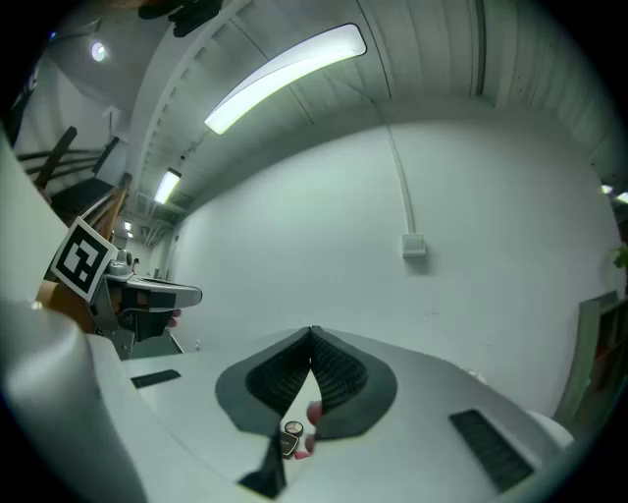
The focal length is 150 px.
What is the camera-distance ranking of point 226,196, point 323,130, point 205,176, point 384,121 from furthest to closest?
1. point 205,176
2. point 226,196
3. point 323,130
4. point 384,121

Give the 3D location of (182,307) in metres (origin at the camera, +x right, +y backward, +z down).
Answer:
(-0.169, -0.149, 0.070)

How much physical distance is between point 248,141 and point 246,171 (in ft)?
1.115

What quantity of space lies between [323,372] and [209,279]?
1.537 m

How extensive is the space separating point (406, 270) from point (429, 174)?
1.600 ft

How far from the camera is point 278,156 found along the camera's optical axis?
3.981 ft

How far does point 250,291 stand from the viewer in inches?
36.16

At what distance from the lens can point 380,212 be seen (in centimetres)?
64.4

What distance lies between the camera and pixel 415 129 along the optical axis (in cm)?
64.2

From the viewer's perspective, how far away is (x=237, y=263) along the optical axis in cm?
106.2

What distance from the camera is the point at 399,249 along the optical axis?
22.27 inches

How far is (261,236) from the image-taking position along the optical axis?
100.4cm

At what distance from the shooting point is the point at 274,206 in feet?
3.365

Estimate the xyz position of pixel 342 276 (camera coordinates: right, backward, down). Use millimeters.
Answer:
(133, -656, 108)

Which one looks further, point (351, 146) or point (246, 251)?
point (246, 251)

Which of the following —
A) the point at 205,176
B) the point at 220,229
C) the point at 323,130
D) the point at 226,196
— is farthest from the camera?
the point at 205,176

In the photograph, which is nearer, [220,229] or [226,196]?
[220,229]

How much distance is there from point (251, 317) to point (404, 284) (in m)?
0.867

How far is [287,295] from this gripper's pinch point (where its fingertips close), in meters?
0.699

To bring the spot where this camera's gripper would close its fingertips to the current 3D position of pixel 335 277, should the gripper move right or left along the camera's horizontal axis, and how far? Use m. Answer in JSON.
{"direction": "right", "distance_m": 0.107}

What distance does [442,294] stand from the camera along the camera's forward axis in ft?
1.452

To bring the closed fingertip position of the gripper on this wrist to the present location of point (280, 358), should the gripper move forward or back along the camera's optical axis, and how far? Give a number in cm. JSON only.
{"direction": "back", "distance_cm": 3.5}

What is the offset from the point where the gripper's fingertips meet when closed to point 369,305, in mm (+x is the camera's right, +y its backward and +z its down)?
(236, -462, 161)

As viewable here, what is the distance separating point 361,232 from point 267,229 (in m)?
0.633

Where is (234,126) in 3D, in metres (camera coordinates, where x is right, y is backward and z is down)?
(-0.801, -1.129, -1.278)

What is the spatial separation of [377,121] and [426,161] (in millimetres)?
518

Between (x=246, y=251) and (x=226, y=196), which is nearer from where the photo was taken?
(x=246, y=251)
